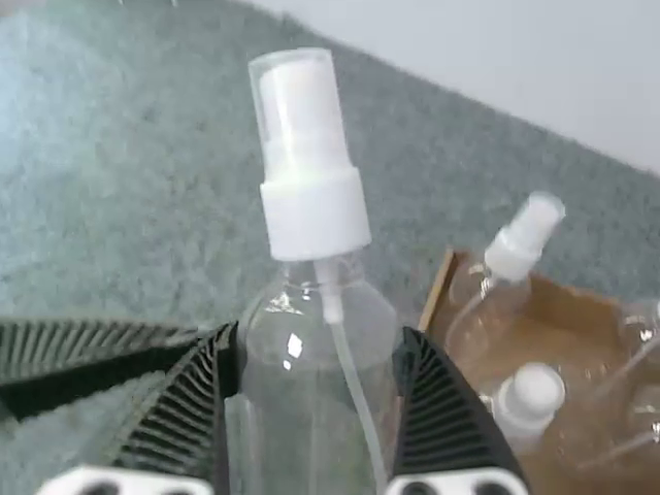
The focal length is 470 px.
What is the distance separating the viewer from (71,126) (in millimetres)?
471

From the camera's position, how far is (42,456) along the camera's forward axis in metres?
0.309

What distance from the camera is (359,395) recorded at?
0.121 metres

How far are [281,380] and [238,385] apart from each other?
1.2 cm

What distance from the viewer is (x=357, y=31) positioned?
21.83 inches

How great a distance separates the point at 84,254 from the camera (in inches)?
15.27

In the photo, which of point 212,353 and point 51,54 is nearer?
point 212,353

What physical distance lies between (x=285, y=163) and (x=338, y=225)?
0.019m

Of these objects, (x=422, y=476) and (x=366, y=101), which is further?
(x=366, y=101)

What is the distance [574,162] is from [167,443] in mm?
475

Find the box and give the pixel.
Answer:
(588, 310)

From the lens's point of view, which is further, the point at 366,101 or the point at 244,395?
the point at 366,101

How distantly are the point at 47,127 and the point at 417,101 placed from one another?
378 mm

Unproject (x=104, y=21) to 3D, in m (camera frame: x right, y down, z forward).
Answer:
(-0.268, -0.272, 0.569)

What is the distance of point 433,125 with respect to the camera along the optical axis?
48.2cm

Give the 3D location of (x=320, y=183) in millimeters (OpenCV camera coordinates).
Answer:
(-1, -14, 108)

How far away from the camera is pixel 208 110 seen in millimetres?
478

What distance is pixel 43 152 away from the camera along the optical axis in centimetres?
45.2

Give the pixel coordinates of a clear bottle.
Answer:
(310, 383)
